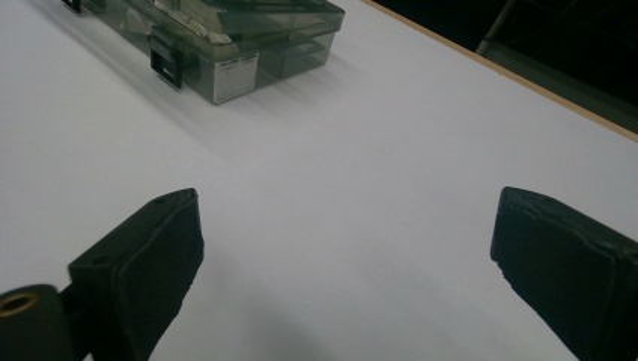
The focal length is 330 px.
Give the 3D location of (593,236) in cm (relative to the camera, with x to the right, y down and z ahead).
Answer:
(5.5, 1.1, 6.5)

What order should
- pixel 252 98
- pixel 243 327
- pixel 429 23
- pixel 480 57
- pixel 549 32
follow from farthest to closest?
pixel 429 23 → pixel 549 32 → pixel 480 57 → pixel 252 98 → pixel 243 327

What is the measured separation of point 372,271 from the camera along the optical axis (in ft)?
0.513

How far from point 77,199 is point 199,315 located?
3.07 inches

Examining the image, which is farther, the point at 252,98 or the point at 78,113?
the point at 252,98

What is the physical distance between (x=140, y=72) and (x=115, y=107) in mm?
41

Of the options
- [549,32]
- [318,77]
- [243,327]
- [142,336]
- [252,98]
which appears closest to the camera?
[142,336]

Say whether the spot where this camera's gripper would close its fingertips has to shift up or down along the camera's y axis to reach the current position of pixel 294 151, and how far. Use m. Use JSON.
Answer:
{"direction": "up", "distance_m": 0.027}

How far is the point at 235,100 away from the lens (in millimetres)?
223

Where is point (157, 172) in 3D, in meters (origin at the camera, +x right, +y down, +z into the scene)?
(-0.081, -0.005, 0.165)

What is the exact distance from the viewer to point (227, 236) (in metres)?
0.149

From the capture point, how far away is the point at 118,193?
0.495ft

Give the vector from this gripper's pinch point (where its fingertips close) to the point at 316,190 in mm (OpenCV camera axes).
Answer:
(-10, -3, 72)

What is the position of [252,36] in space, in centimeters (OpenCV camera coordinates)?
(-4.0, -8.8, 19.8)

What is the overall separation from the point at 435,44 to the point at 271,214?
352 millimetres

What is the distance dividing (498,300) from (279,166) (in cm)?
13.5

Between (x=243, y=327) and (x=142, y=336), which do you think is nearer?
(x=142, y=336)

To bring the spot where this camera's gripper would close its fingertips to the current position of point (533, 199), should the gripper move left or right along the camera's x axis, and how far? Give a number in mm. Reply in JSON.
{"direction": "right", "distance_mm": 46}

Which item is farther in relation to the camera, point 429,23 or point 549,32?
point 429,23

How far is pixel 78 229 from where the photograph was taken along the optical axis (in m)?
0.134

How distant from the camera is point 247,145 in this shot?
19.5 cm

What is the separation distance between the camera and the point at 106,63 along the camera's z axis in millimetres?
217

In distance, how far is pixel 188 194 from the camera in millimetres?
85

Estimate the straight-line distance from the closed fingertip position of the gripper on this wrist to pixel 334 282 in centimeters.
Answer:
5.1

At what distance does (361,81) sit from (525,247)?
232mm

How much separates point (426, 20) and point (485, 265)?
2.082 meters

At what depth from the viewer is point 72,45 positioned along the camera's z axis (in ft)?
0.728
